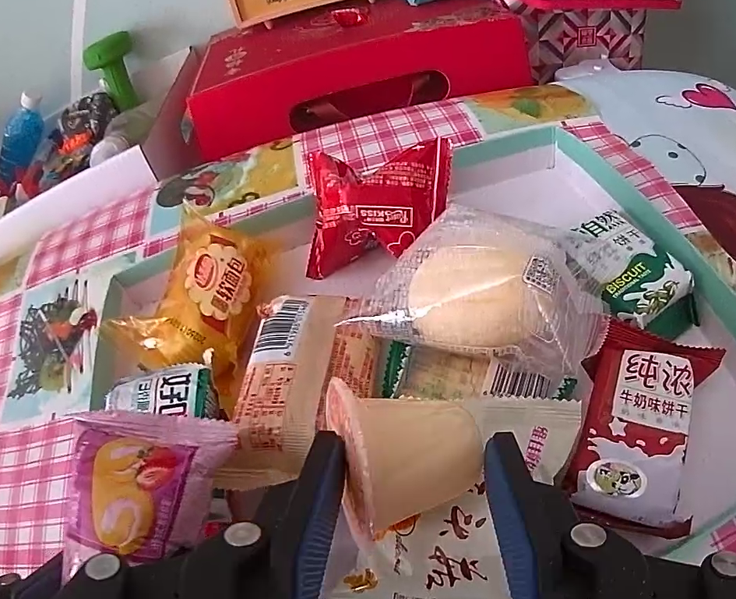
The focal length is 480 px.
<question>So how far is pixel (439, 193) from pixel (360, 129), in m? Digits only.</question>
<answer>0.140</answer>
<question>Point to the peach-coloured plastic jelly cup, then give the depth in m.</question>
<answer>(401, 463), 0.117 m</answer>
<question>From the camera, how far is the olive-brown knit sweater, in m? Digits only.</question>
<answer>can't see any olive-brown knit sweater</answer>
